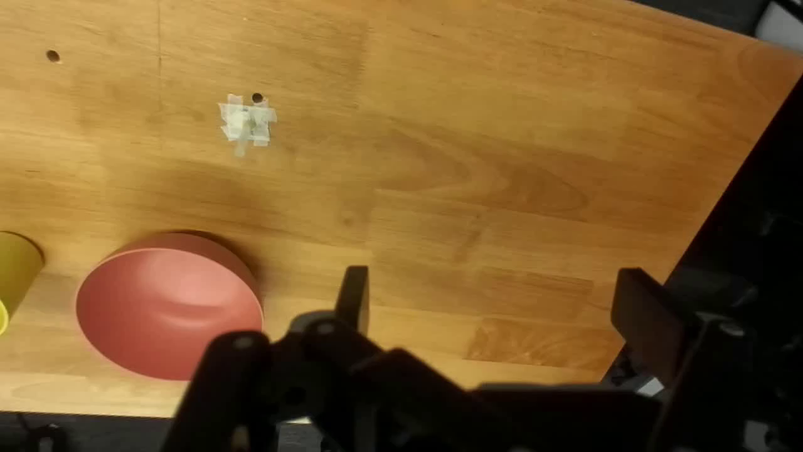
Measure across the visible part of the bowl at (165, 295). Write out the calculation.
Physical span ≈ 16.7 cm
Opposite edges: (99, 351), (236, 257)
Apparent span = √((236 − 99)² + (351 − 257)²) = 166 px
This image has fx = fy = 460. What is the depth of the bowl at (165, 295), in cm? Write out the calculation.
Depth = focal length × physical span / apparent span = 460 × 16.7 / 166 = 46.3 cm
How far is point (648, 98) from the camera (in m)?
0.453
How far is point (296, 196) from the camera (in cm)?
46.3
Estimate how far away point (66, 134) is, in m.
0.406
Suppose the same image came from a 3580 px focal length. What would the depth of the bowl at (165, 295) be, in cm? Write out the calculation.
Depth = focal length × physical span / apparent span = 3580 × 16.7 / 166 = 360.2 cm
